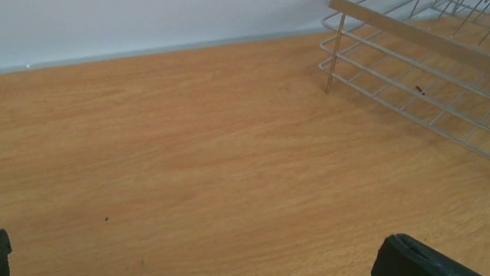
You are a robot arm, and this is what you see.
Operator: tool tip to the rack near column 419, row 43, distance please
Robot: about 331mm
